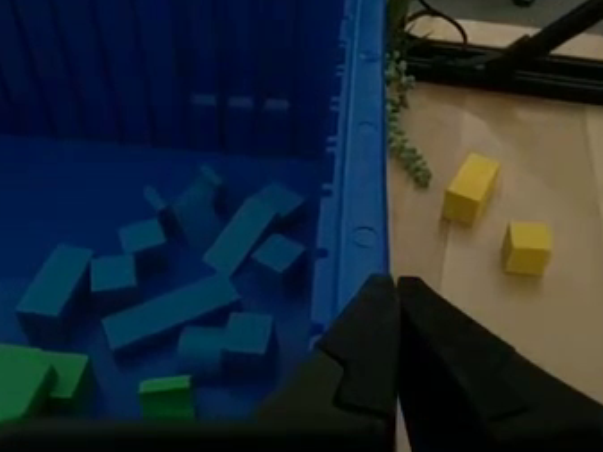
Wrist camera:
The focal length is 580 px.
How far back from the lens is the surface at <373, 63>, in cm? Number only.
27.2
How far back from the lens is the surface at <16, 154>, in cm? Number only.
53.2
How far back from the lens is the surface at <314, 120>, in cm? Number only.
46.1
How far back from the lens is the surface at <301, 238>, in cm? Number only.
44.0
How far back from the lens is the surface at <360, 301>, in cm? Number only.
9.4
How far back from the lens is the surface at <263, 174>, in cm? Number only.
49.0
